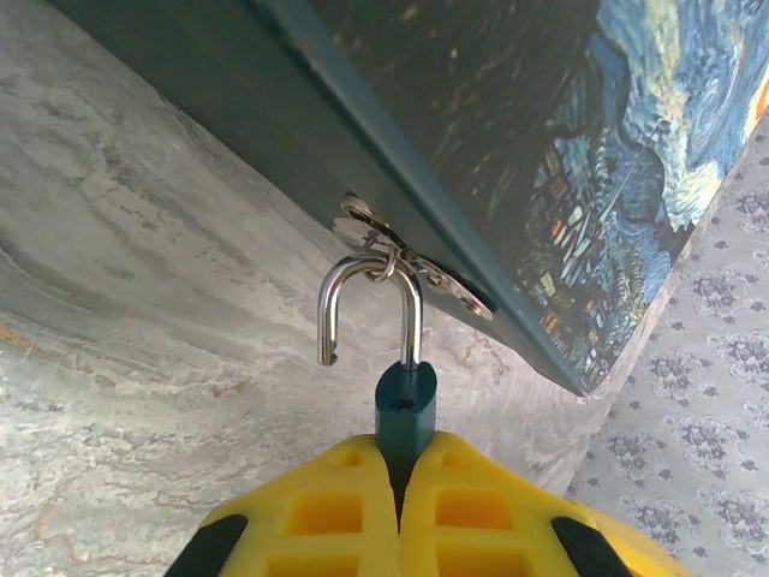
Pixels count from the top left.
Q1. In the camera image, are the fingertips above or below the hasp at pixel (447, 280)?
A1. Below

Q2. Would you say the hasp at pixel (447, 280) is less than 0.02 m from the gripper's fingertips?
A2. No

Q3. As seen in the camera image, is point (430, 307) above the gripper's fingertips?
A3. Yes

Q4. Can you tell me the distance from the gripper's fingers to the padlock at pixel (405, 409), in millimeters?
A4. 20 mm

